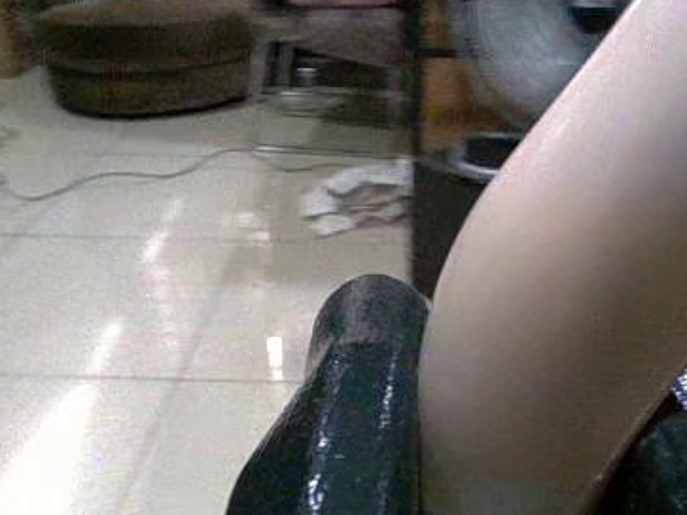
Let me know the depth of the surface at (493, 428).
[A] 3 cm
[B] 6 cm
B
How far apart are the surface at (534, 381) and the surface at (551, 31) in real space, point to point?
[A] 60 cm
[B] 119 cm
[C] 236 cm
B
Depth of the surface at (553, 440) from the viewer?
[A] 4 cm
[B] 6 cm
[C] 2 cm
B
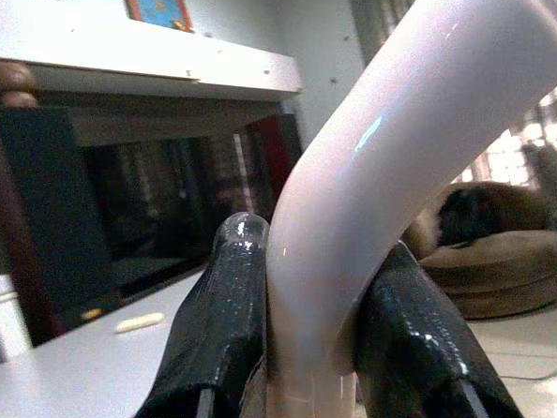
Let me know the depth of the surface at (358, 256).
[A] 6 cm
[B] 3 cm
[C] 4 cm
A
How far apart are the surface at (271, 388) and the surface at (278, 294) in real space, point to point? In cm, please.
2 cm
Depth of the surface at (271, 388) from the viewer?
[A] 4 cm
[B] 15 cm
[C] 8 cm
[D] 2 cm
C
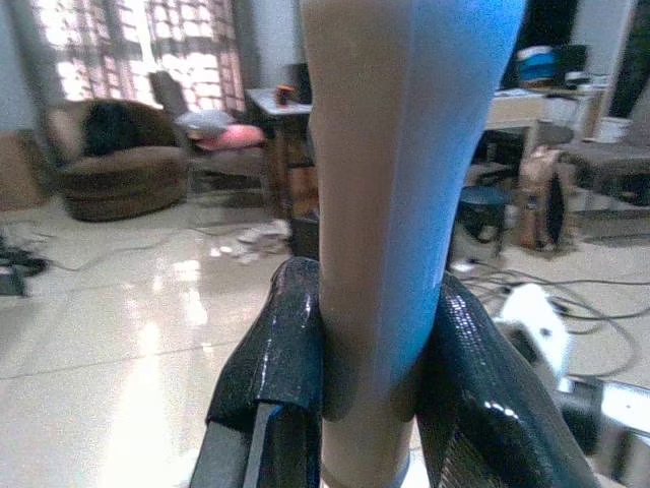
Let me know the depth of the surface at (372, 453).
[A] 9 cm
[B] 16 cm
A
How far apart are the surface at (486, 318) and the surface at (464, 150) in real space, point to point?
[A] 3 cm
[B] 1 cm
A
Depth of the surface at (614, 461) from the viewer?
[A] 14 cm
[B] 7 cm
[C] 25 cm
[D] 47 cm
C
